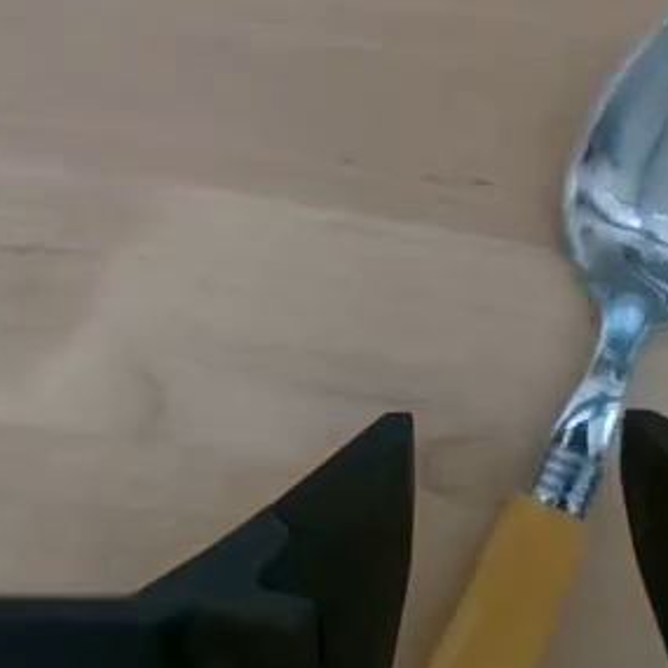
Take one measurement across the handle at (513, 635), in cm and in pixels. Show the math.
True size: about 1.4 cm
Endpoints: (458, 608), (544, 650)
Apparent size = sqrt((544 - 458)^2 + (650 - 608)^2) = 96 px
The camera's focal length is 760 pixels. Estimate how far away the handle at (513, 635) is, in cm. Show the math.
Distance = focal length * true size / apparent size = 760 * 1.4 / 96 = 11.1 cm
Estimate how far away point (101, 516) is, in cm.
11.0
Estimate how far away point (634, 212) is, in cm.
11.5
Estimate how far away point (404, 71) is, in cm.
12.3
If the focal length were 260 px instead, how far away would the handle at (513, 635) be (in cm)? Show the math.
Distance = focal length * true size / apparent size = 260 * 1.4 / 96 = 3.8 cm
